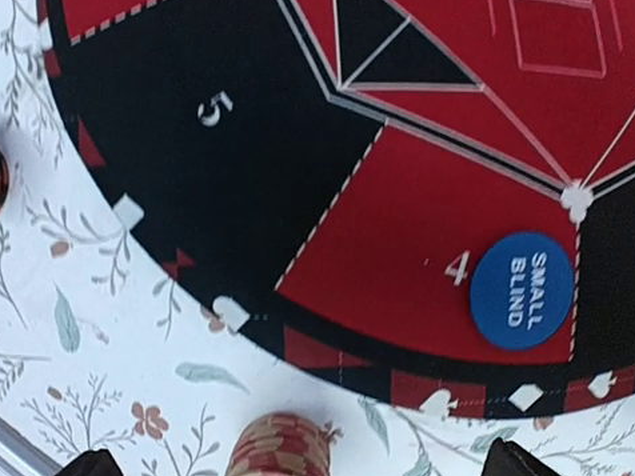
In camera coordinates, the spot at [134, 44] has a depth of 16.8 cm.
By my estimate, the spot at [138, 415] is 18.2 cm from the camera.
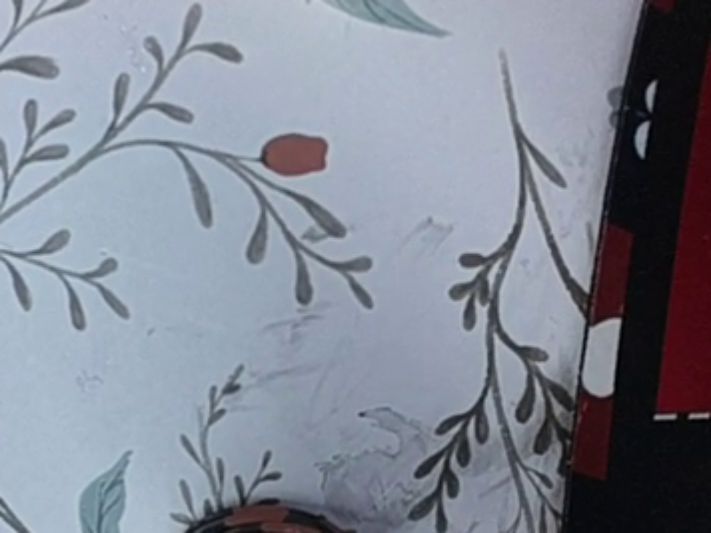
In camera coordinates, the spot at [492, 328] has a depth of 11.7 cm.
By my estimate, the spot at [470, 338] is 11.8 cm from the camera.
